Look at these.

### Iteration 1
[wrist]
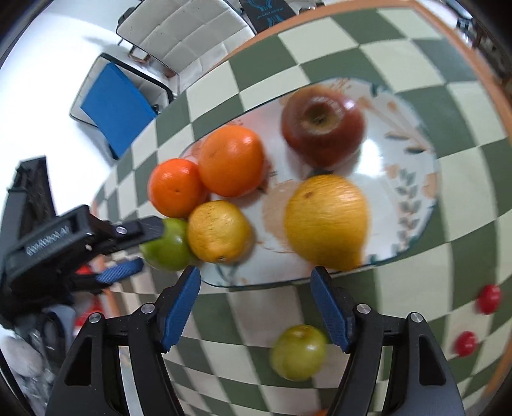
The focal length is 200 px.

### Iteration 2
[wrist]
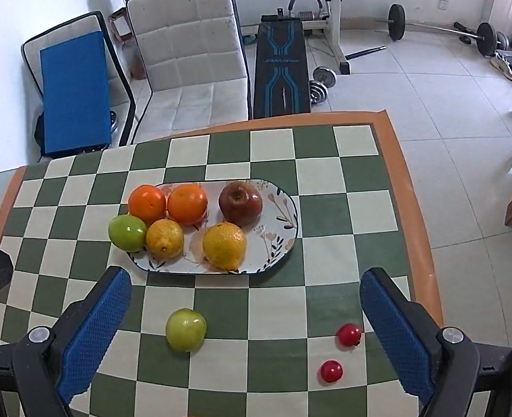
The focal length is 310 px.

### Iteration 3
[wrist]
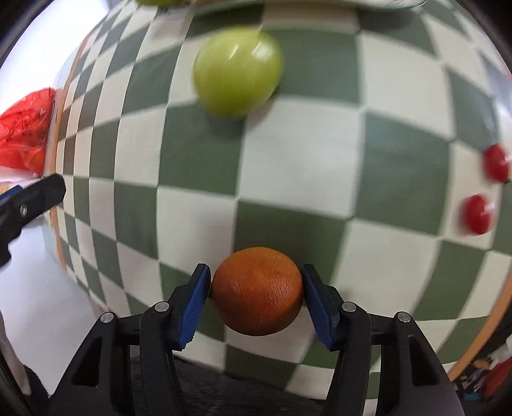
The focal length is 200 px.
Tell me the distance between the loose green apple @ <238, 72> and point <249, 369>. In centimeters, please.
27.0 cm
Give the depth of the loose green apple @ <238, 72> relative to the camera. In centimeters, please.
8.3 cm
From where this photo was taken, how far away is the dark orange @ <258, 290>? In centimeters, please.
9.2 cm
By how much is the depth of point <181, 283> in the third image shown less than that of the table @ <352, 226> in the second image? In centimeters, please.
29.8 cm
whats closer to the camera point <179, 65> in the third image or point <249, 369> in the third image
point <179, 65> in the third image
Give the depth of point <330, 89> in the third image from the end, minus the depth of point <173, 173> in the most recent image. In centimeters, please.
-5.1 cm
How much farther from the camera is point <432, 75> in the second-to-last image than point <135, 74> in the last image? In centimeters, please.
158.5 cm
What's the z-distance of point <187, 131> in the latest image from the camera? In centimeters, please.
14.7 cm
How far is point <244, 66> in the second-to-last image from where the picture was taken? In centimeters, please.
111.9 cm
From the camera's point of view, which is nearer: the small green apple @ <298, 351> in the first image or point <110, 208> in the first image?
the small green apple @ <298, 351> in the first image
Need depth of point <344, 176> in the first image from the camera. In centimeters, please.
15.6 cm
